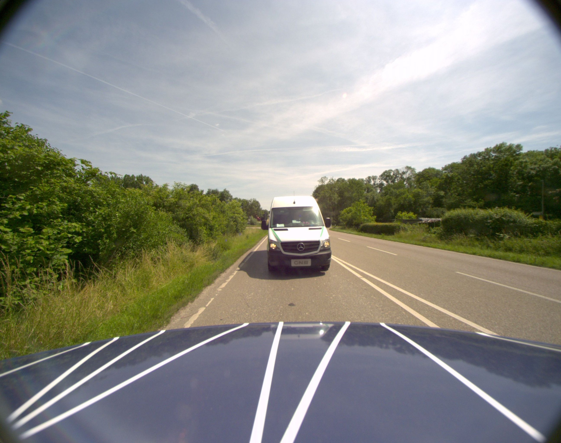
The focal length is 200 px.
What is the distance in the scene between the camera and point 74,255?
4.87 m

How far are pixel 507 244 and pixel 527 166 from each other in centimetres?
4842

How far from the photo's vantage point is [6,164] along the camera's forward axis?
401 centimetres

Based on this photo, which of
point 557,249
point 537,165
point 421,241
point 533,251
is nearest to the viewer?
point 557,249

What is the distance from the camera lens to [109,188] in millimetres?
7018

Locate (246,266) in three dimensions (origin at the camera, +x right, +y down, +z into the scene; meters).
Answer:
(-1.36, 1.66, 7.71)

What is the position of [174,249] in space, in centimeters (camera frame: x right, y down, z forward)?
(-474, 112, 874)

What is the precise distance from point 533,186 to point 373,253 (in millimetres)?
52515

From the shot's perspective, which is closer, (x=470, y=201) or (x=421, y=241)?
(x=421, y=241)

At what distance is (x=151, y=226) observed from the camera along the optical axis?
598 centimetres

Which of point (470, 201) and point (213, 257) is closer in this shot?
point (213, 257)

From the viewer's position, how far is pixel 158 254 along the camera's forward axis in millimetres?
7572

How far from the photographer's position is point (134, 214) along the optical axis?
17.3 feet

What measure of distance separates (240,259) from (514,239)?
1433 cm

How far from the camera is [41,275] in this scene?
367 centimetres

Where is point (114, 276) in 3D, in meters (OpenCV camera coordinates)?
(-4.15, 1.30, 4.88)

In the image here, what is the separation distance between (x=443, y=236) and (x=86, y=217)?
63.4 feet

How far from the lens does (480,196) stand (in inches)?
1720

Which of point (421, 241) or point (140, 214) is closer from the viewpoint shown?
point (140, 214)

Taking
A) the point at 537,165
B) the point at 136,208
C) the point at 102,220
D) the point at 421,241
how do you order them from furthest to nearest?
1. the point at 537,165
2. the point at 421,241
3. the point at 102,220
4. the point at 136,208

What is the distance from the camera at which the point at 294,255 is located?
566cm

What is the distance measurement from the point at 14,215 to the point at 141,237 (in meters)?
2.28

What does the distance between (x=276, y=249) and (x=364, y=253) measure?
6090 mm
